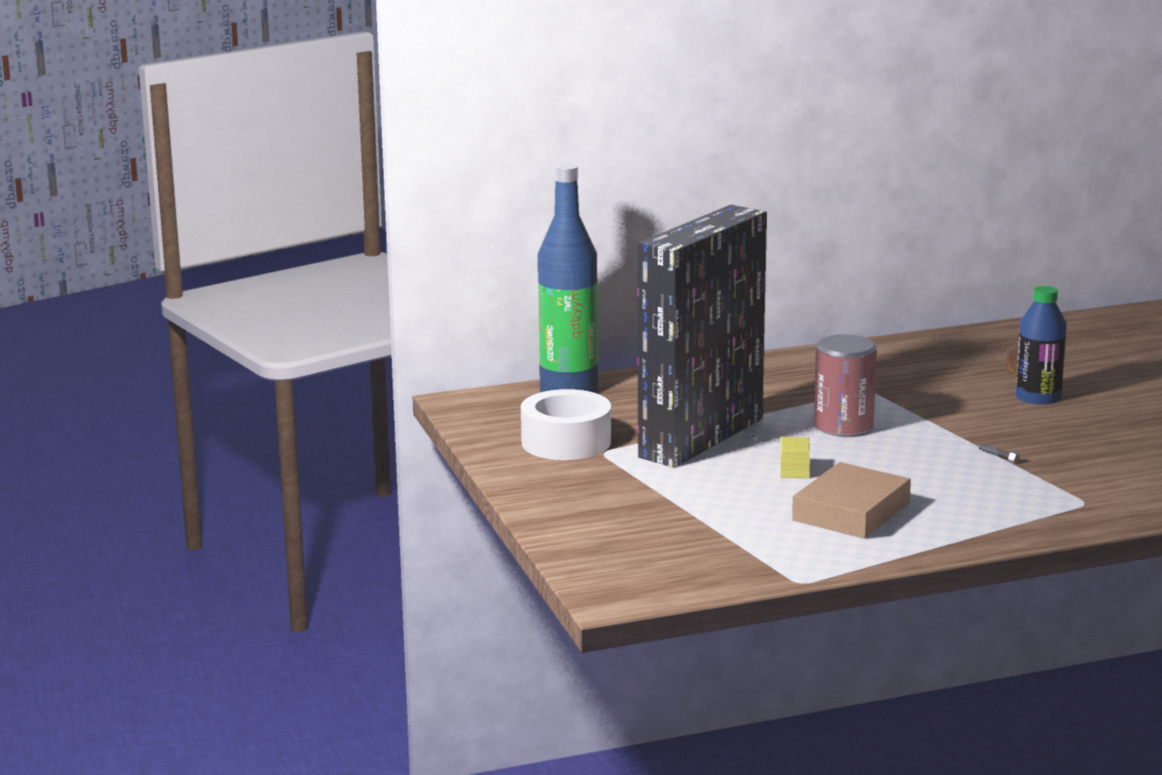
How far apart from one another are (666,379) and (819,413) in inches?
9.18

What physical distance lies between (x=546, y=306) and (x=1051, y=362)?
2.104ft

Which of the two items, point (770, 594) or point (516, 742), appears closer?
point (770, 594)

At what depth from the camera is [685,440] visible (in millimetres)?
2648

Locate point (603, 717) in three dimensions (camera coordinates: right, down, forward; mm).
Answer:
(32, 474, 3190)

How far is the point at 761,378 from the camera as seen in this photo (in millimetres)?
2757

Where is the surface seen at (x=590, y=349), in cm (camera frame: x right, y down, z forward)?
(1.2, -4.8, 283.5)

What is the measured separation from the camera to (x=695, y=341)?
8.590 feet

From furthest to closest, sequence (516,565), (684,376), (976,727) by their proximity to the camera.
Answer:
(976,727) > (516,565) > (684,376)

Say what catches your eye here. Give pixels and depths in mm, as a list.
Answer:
- box (700, 333): 2622 mm
- block (794, 457): 2600 mm

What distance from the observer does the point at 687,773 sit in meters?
3.15

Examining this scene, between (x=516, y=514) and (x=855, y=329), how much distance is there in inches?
30.30

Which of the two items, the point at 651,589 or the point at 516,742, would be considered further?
the point at 516,742

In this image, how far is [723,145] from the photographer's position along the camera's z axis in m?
2.94

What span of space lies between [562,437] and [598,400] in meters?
0.09

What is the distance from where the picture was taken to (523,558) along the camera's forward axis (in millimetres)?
2446

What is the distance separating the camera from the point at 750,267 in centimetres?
268.0

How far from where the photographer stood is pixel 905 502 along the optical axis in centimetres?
252.9
